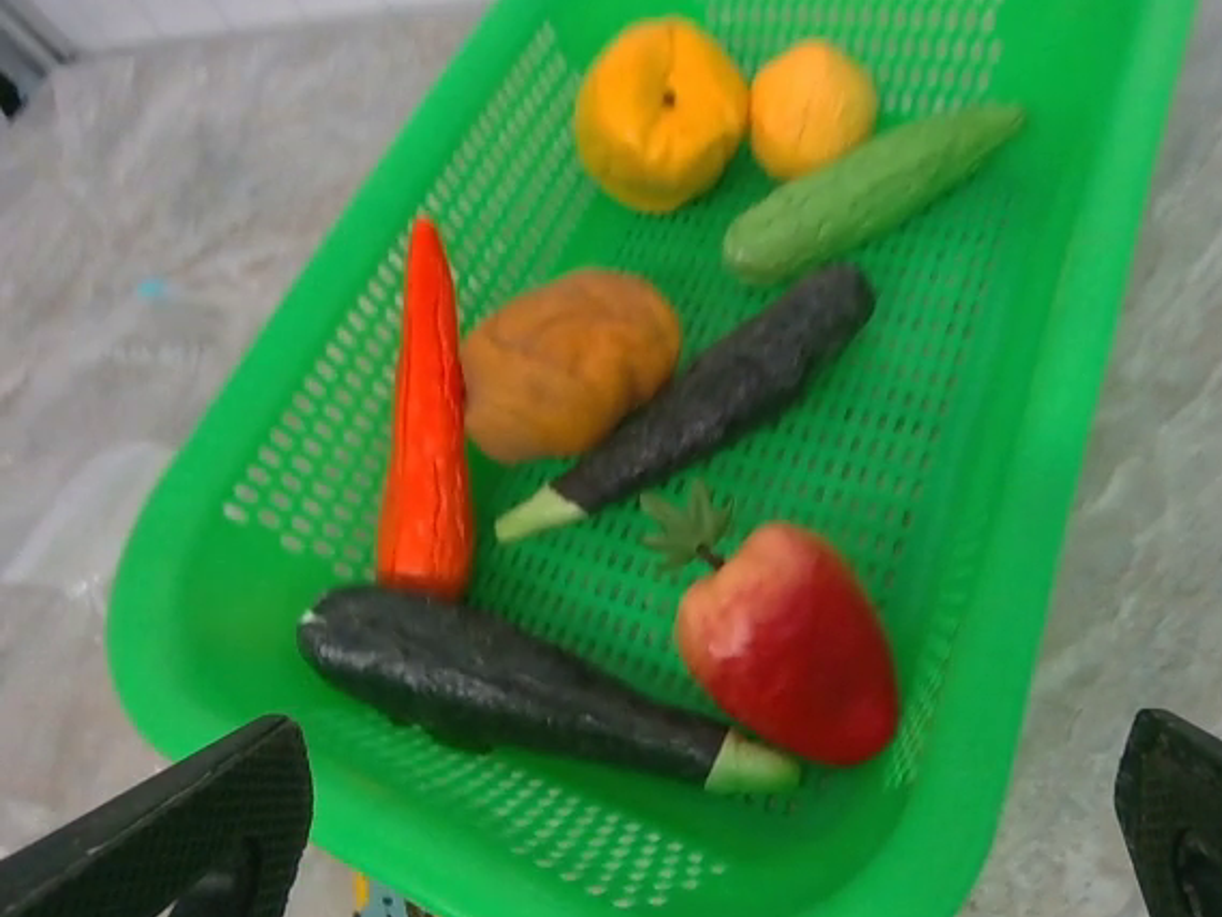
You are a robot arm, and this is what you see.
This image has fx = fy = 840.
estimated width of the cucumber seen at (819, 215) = 3.5 cm
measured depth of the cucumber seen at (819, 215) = 33.5 cm
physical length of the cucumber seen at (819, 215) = 13.4 cm
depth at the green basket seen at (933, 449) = 30.7 cm
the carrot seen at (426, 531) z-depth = 30.1 cm
